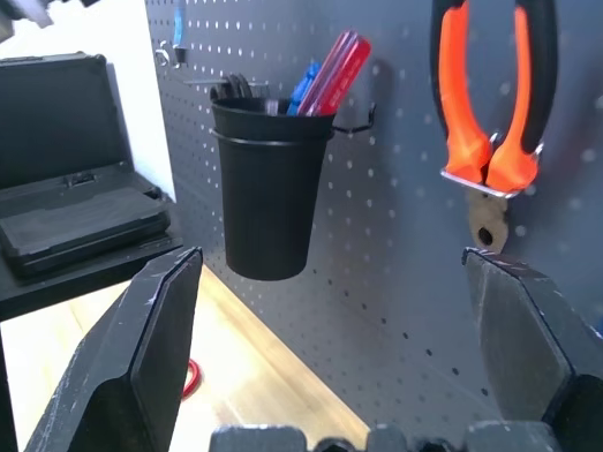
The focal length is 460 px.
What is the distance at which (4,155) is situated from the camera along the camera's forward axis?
1300 millimetres

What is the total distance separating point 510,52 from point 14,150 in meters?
1.427

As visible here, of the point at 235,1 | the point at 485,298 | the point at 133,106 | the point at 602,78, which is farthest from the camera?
the point at 133,106

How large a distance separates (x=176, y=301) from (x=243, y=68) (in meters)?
0.403

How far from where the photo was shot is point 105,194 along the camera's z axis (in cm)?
117.5

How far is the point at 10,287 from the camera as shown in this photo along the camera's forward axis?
0.876 metres

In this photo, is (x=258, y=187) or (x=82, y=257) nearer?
(x=258, y=187)

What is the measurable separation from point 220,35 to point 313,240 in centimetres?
24.3

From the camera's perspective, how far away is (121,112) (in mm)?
1392

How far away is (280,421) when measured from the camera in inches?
17.90

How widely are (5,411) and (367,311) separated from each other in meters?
0.700

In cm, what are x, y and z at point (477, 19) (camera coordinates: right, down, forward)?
(9.4, -11.0, 24.6)

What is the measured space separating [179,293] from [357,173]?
0.881 feet

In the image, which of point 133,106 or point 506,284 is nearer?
point 506,284

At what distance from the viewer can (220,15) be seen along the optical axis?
48.0 centimetres

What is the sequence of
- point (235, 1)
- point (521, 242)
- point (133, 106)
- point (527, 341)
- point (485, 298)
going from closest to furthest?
point (527, 341)
point (485, 298)
point (521, 242)
point (235, 1)
point (133, 106)

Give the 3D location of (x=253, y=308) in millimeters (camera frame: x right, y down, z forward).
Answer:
(-64, 109, 606)

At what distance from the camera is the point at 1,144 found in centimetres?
128.7

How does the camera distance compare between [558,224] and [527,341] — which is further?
[558,224]

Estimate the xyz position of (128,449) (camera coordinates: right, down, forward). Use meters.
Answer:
(-0.033, 0.042, 0.085)

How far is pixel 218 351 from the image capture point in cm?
55.2

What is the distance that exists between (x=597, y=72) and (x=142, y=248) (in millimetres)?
957

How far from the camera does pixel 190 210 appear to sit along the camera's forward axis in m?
0.722
